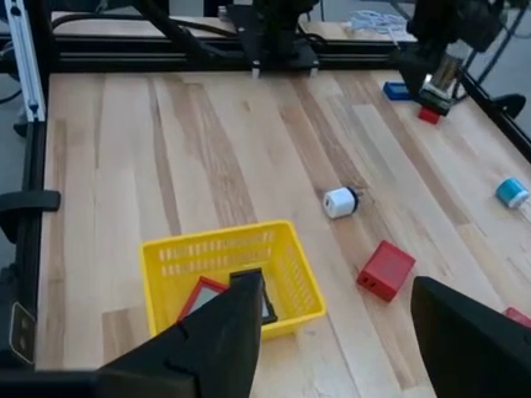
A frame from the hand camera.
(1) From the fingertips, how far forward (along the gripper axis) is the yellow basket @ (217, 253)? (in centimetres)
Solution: It's 28.2 centimeters.
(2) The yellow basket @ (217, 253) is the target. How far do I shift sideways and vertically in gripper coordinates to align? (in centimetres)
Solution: Go 9.9 centimeters left and 11.7 centimeters down.
